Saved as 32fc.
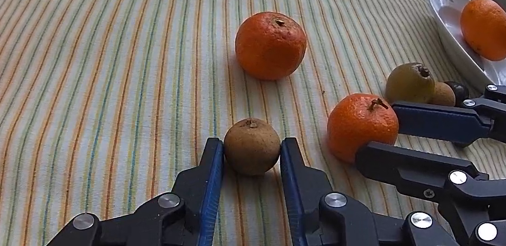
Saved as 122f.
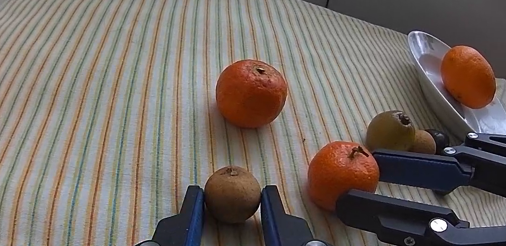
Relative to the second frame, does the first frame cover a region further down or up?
Down
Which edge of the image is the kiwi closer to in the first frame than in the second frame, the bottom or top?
Top
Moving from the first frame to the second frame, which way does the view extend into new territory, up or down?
Up
